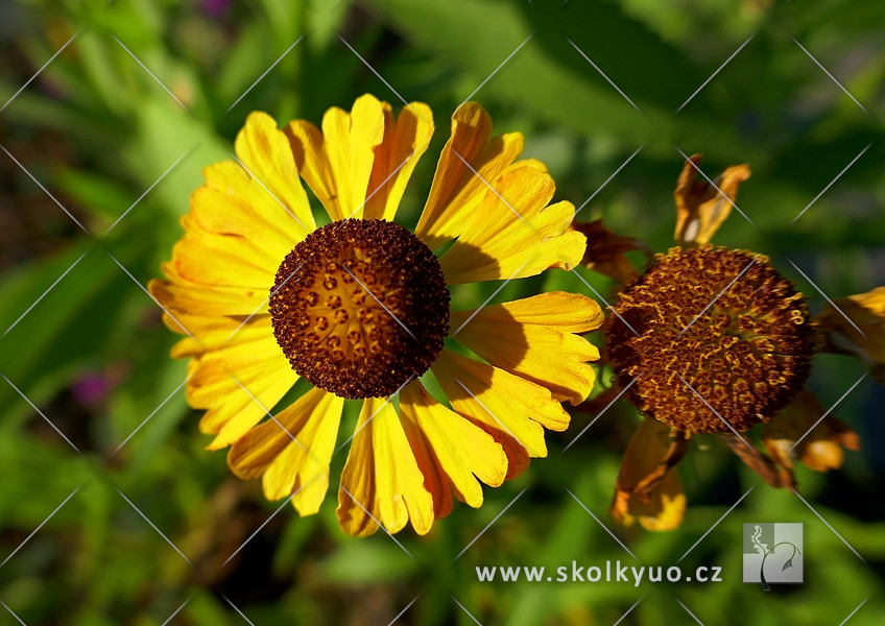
(1) Judging from the image, how far is the shriveled brown petal at pixel x=651, y=479 from the textured brown disc floret at pixel x=711, y=340? I need it in cm. Answer in a sentence.
Solution: The estimated distance from the textured brown disc floret at pixel x=711, y=340 to the shriveled brown petal at pixel x=651, y=479 is 1.6 cm.
(2) Is the gap between the camera and the sneezeweed flower head at pixel x=376, y=311 smaller than 4 cm?
Solution: nope
(3) From this vantage point, how far off is the textured brown disc floret at pixel x=711, y=340? I need it in cm. Answer in a sentence.
Solution: The distance between the camera and the textured brown disc floret at pixel x=711, y=340 comes out to 9.6 cm.
